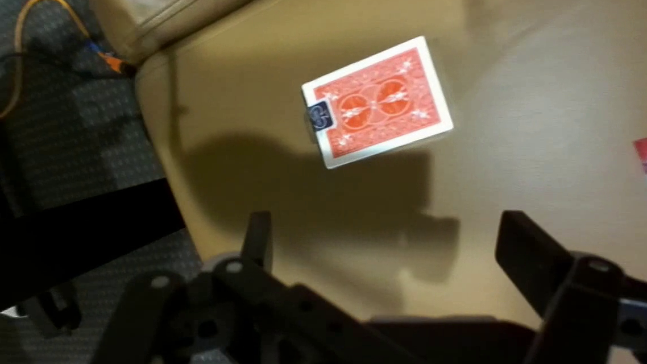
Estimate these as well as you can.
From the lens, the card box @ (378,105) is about 11.6 in away.
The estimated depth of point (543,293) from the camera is 5.2 in.
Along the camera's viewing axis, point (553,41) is 11.3 in out.
